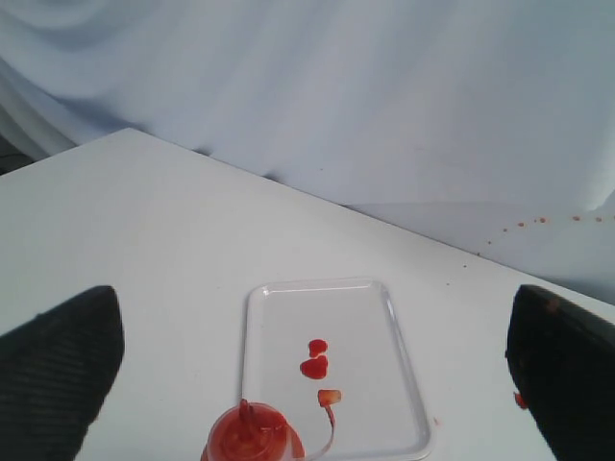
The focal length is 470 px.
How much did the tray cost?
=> I can't tell from the photo.
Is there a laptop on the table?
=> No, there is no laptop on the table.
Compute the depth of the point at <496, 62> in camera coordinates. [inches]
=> 22.5
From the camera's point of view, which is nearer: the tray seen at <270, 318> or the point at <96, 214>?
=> tray seen at <270, 318>
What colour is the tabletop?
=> The tabletop is white.
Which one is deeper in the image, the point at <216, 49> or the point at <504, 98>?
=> point at <216, 49>
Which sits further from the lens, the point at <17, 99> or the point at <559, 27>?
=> point at <17, 99>
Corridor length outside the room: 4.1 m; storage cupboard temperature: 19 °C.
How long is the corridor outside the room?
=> 4.1 m
